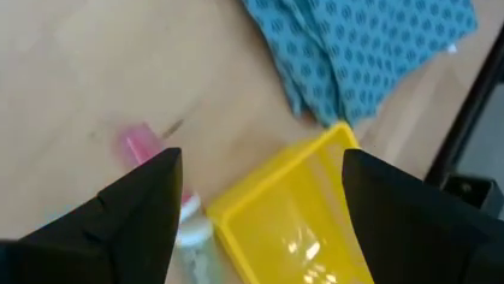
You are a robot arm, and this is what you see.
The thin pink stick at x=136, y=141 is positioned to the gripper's left.
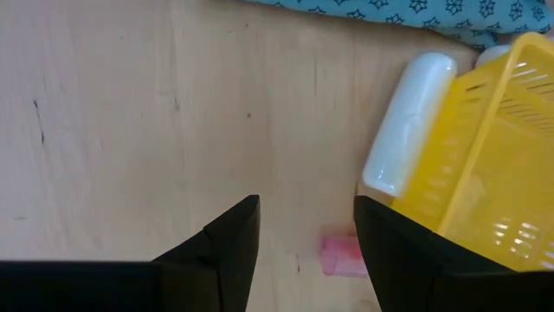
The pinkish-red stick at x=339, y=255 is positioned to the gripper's right.
